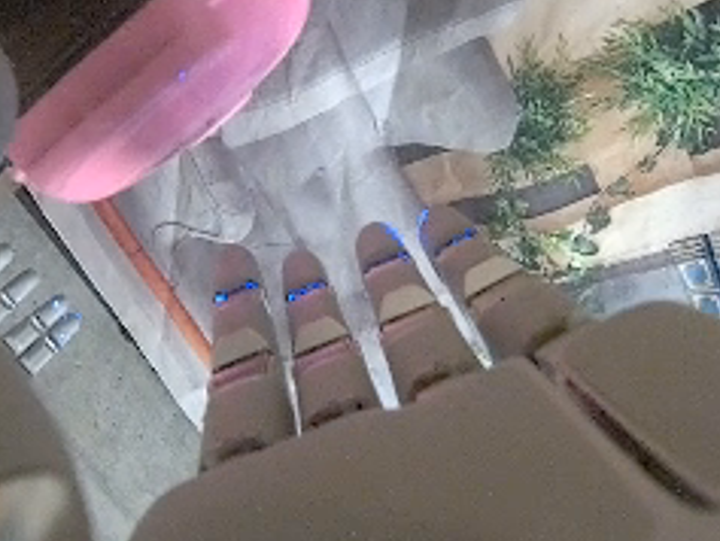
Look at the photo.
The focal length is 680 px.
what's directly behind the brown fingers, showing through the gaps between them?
a pale, see-through sheet-like material
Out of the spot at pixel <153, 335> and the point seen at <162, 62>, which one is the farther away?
The spot at pixel <153, 335>.
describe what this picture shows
A brown, finger-like gripper with blue marks across its fingers is in front of a pale translucent sheet, with a smooth pink object at the upper left, green plants at the upper right and small silvery pieces on a grey surface at the left.
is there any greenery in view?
Yes, there are leafy green plants at the upper right.
